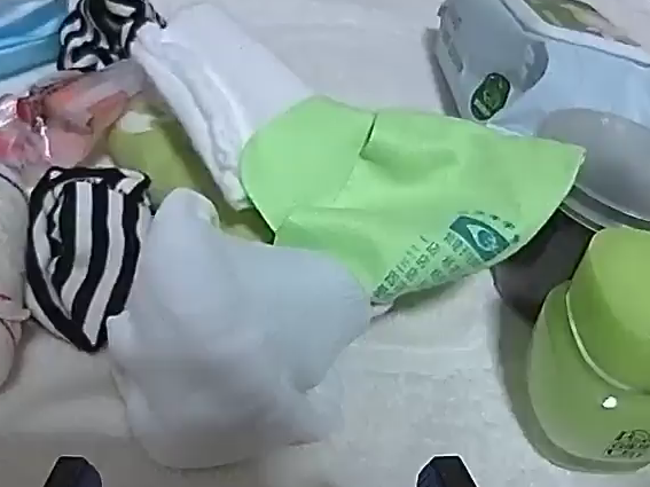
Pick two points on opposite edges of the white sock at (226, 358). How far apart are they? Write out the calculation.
Actual size ≈ 6.3 cm
Endpoints: (183, 469), (271, 245)
Size in the image = sqrt((271 - 183)^2 + (469 - 245)^2) = 241 px
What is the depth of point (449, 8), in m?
0.359
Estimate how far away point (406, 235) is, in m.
0.188
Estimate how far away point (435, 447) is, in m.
0.197
